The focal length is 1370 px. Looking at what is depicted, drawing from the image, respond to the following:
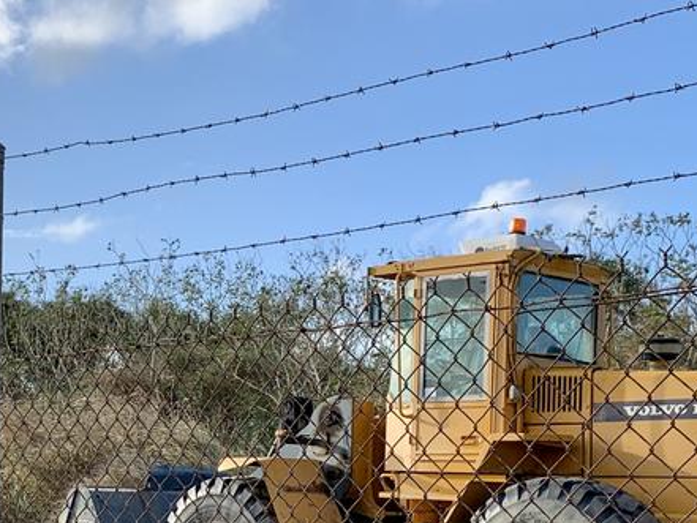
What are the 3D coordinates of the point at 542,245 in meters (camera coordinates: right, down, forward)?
(1.18, -0.09, 8.87)

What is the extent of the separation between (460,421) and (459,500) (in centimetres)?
72

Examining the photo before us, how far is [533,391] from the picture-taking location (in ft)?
28.6

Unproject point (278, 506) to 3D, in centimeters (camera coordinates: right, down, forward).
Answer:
(-45, 160, 894)

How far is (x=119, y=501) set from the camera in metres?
10.6

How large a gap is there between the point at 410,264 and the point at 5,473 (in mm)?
5885

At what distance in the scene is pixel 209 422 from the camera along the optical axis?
751cm

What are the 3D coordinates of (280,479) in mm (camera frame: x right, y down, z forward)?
(-449, 1439, 9056)

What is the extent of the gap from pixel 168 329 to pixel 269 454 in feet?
15.8

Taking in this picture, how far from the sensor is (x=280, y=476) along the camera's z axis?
29.7 ft

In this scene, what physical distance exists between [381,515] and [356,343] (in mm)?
5801

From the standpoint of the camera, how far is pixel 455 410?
853cm

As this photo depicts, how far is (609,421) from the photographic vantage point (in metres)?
8.25

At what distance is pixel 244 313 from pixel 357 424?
18.3 feet

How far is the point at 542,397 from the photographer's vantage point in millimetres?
8718

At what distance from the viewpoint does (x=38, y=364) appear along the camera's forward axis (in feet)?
14.8

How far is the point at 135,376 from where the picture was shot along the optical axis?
13.8 ft
